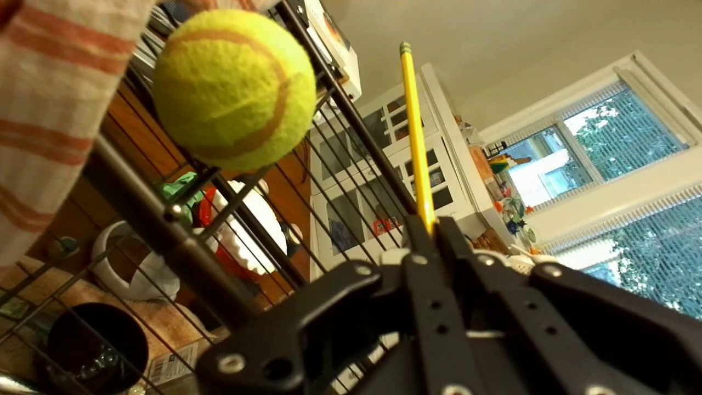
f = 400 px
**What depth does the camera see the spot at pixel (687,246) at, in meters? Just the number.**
1.97

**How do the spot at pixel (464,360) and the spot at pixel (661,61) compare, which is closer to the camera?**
spot at pixel (464,360)

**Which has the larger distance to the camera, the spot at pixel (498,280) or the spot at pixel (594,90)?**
spot at pixel (594,90)

